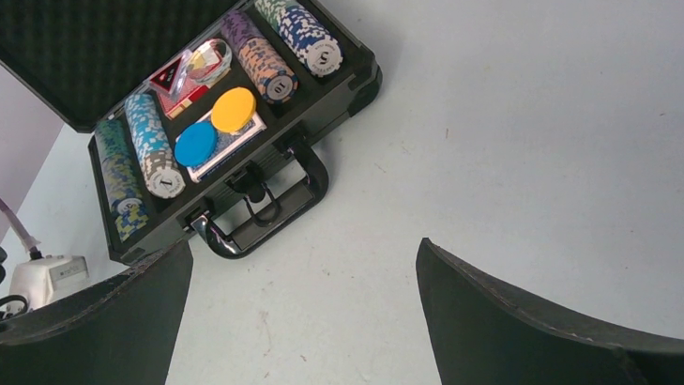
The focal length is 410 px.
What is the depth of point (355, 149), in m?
0.402
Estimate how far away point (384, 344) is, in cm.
31.7
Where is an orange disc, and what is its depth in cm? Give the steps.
Position in the image: (233, 111)
Opposite edges: (215, 128), (252, 92)
Apparent span = √((252 − 215)² + (128 − 92)²) = 52 px
True span ≈ 5.2 cm
Distance = focal length × true span / apparent span = 410 × 5.2 / 52 = 41.0 cm
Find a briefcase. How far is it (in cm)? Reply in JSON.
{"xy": [46, 46], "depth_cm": 47.5}
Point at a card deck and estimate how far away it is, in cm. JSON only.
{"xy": [229, 147], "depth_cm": 39.5}
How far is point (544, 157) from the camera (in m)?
0.320
